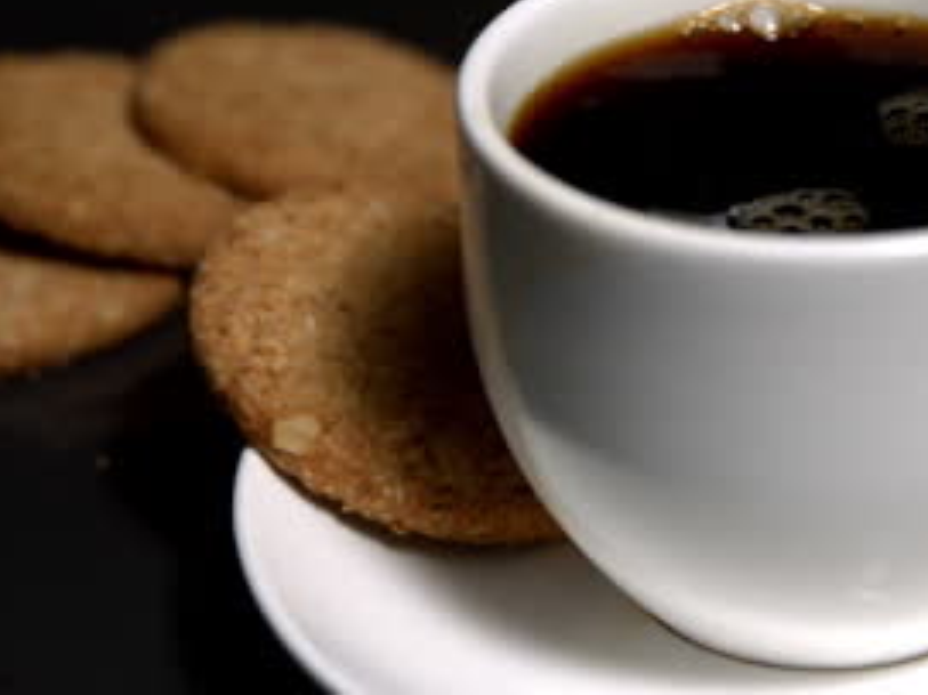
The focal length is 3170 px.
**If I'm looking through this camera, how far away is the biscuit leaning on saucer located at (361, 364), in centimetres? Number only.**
39.3

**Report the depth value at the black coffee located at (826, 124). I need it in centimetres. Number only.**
35.7

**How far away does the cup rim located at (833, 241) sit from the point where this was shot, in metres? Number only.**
0.312

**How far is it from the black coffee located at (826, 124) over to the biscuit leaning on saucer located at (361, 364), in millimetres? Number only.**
72

